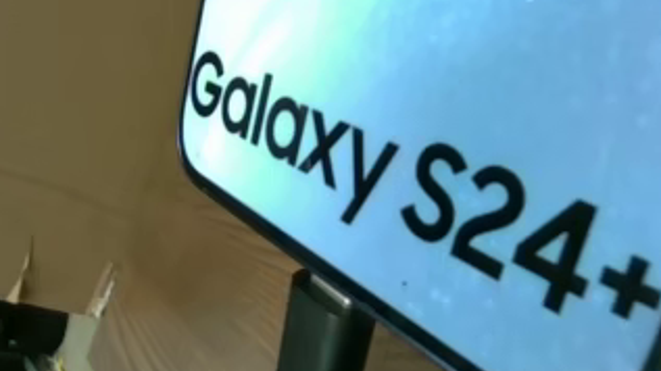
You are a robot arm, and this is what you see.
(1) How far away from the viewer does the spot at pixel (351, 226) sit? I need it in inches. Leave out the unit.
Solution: 2.7
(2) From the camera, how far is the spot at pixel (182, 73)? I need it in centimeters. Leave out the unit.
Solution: 87.7
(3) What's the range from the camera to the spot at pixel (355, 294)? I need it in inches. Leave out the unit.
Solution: 2.7
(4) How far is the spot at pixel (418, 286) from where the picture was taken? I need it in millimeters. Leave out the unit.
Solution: 62
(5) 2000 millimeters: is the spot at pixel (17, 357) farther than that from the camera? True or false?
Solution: true
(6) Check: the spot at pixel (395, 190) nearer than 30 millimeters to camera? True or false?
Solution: false
